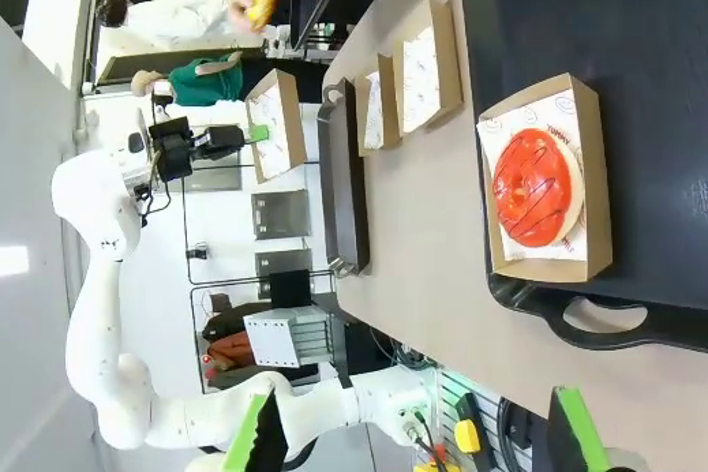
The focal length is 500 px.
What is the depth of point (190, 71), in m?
2.478
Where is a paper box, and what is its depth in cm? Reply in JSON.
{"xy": [431, 27], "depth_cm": 56.4}
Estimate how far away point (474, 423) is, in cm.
86.2
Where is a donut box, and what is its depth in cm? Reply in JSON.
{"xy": [540, 137], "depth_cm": 36.3}
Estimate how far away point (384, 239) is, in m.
0.847
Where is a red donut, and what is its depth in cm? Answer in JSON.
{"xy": [536, 188], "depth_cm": 36.7}
